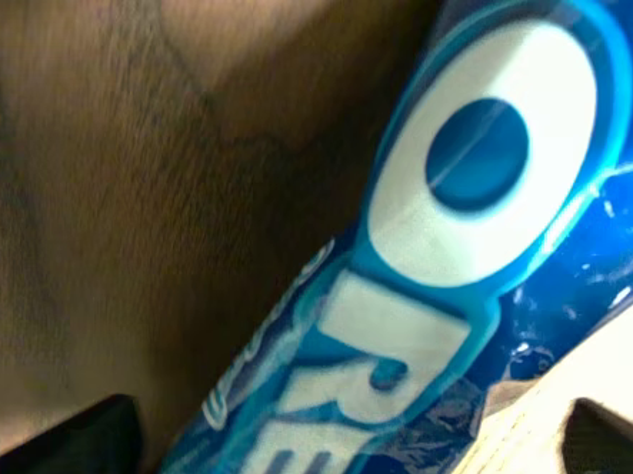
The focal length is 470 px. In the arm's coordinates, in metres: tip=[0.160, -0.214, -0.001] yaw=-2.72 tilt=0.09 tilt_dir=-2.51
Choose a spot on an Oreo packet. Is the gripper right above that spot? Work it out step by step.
Oreo packet: pixel (590, 140)
Going straight down, the gripper lands at: (339, 383)
Offset right in the picture ≈ 0.022 m
Offset up in the picture ≈ 0.062 m
Picture right, in the arm's axes = (cos(yaw), sin(yaw)) = (cos(-2.72), sin(-2.72)) = (-0.912, -0.409)
Picture up, in the arm's axes = (-sin(yaw), cos(yaw)) = (0.409, -0.912)
Move = offset right × picture right + offset up × picture up = 0.022 × (-0.912, -0.409) + 0.062 × (0.409, -0.912) = (0.005, -0.066) m
Goal = tip + move = (0.160, -0.214) + (0.005, -0.066) = (0.165, -0.280) m
Length of the move = √(0.005² + (-0.066)²) = 0.066 m
Lined up (within 0.02 m)? 0.066 ≥ 0.02, so no
